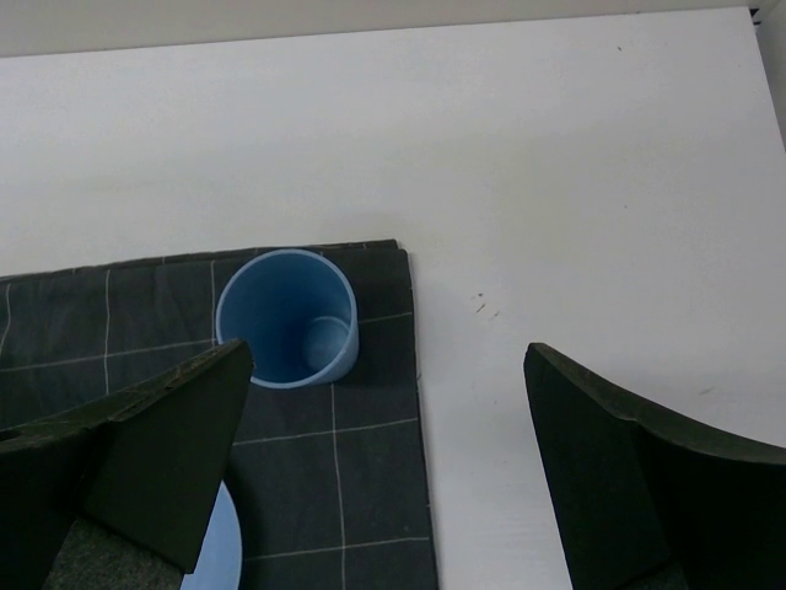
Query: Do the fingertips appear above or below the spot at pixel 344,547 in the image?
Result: Above.
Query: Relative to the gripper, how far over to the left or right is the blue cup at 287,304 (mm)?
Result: 86 mm left.
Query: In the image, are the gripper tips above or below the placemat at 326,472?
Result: Above.
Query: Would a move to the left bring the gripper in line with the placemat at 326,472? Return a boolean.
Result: True
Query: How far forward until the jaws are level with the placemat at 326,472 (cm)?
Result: 5.7 cm.
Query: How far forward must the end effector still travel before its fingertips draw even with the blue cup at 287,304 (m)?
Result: 0.153 m.
